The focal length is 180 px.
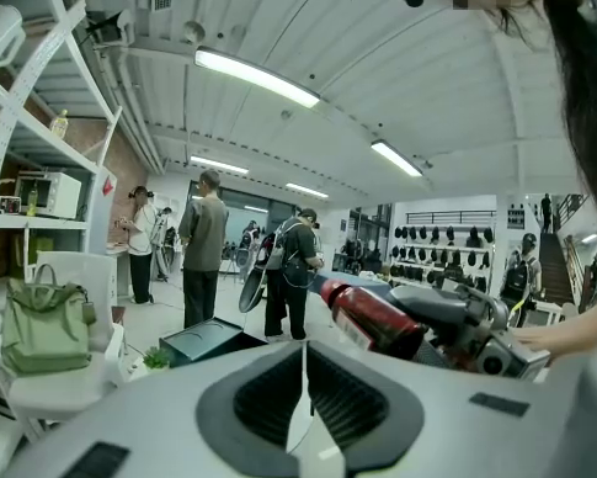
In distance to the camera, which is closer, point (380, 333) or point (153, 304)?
point (380, 333)

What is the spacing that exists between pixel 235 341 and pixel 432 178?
14.258 ft

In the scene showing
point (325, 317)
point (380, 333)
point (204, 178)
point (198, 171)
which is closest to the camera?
point (380, 333)

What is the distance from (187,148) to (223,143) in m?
0.91

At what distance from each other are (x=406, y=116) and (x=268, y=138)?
222.7 centimetres

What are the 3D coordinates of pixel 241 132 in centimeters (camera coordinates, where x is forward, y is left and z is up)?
(296.4, 98.6, 186.9)

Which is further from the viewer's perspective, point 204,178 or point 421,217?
point 421,217

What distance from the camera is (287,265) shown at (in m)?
1.74

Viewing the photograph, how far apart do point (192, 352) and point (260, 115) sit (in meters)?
2.99

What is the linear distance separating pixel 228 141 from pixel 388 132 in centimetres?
281.7

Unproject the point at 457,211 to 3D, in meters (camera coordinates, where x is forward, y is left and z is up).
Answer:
(3.688, -3.859, 0.739)

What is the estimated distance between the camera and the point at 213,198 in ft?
4.74

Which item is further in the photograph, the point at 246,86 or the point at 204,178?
the point at 246,86

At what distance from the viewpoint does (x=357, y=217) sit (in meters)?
4.97

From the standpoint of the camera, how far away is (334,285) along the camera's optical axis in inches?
7.24

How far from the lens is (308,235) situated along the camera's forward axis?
5.728 ft

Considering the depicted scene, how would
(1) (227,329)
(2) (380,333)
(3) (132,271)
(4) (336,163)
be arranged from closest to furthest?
1. (2) (380,333)
2. (1) (227,329)
3. (3) (132,271)
4. (4) (336,163)

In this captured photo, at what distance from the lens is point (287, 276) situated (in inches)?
67.81

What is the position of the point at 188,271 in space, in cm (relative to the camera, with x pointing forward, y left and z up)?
(135.1, 87.9, -25.2)

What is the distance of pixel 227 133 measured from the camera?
9.875 ft

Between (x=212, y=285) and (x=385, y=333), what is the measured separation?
166.3 cm

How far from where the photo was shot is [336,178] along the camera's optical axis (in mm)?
4434

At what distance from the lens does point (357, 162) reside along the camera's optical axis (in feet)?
11.37
